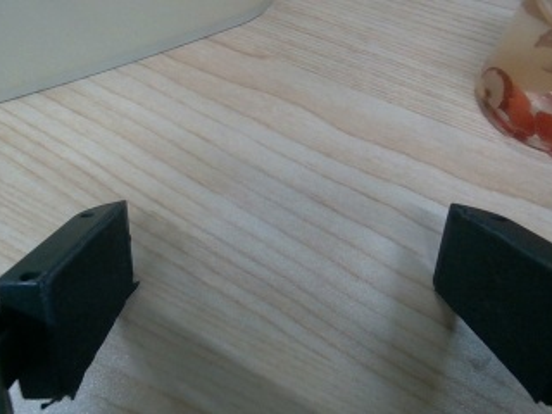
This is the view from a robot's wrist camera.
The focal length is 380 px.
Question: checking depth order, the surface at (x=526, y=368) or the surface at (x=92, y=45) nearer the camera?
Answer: the surface at (x=526, y=368)

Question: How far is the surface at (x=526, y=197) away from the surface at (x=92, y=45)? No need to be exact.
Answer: 6 inches

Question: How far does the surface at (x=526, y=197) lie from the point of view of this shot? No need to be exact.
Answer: 5 inches

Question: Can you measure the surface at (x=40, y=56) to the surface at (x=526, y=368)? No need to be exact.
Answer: 6 inches

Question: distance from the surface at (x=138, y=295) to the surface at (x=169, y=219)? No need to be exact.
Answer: 1 inch

